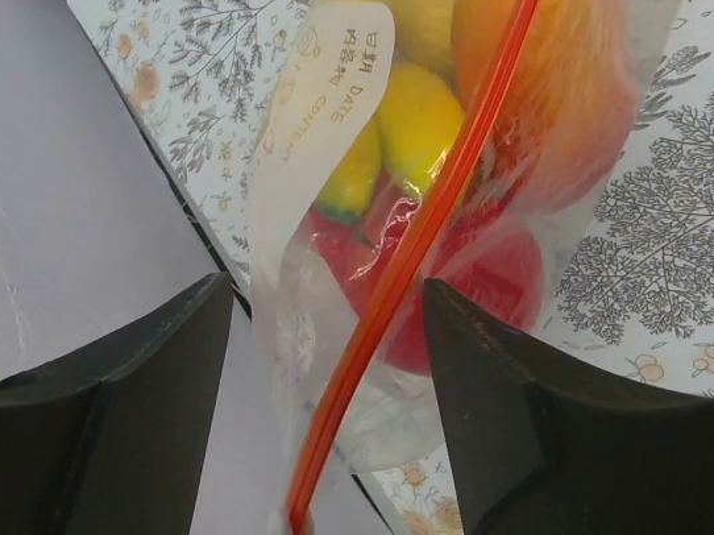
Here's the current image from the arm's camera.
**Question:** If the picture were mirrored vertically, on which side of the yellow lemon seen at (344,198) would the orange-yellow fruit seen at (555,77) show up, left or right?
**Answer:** right

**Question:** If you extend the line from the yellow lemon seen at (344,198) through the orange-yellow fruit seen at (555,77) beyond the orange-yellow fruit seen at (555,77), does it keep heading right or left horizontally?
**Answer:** right

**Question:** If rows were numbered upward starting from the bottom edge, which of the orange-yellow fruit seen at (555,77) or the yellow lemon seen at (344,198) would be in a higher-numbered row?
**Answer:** the orange-yellow fruit

